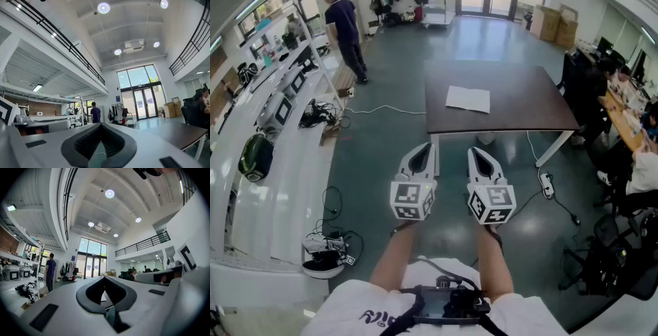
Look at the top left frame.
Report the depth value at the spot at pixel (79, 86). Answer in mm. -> 3385 millimeters
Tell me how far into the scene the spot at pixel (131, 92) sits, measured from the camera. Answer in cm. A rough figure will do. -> 492 centimeters
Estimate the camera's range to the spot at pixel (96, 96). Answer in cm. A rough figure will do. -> 539 centimeters
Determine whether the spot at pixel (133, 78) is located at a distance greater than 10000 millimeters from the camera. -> Nope
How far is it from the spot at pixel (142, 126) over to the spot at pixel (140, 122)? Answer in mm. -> 950 millimeters
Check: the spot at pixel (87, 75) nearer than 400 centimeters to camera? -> Yep
